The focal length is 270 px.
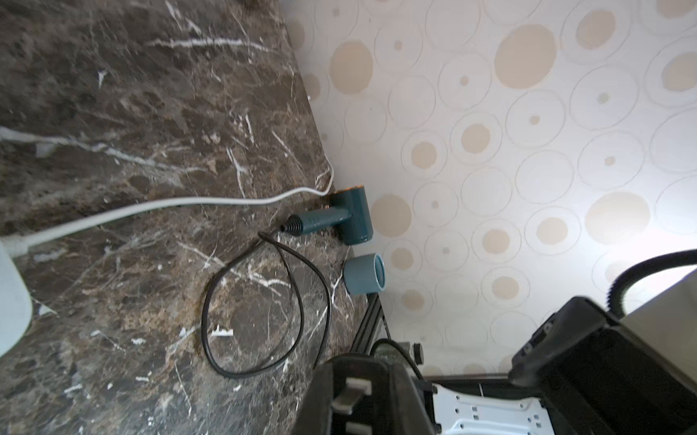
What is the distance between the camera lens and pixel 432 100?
0.586m

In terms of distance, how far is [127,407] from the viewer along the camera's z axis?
0.647 ft

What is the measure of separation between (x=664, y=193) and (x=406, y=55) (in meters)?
0.557

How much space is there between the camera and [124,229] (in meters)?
0.223

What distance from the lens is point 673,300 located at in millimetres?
155

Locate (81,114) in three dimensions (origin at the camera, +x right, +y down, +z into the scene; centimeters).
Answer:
(-20.3, -7.3, 21.5)

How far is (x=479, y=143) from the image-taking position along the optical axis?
0.573 meters

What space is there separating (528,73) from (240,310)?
2.073 ft

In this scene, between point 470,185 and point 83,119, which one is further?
point 470,185

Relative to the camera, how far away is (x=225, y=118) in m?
0.355

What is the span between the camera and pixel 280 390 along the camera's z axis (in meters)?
0.334

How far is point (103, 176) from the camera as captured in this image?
0.218 metres

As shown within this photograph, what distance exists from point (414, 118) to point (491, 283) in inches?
16.10

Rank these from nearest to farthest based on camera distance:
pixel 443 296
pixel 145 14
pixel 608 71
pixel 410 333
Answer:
pixel 145 14, pixel 608 71, pixel 443 296, pixel 410 333

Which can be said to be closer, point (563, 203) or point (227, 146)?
point (227, 146)

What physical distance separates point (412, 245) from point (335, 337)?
0.297 meters

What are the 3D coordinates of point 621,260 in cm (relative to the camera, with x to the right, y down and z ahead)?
(56.7, 8.5, 53.8)
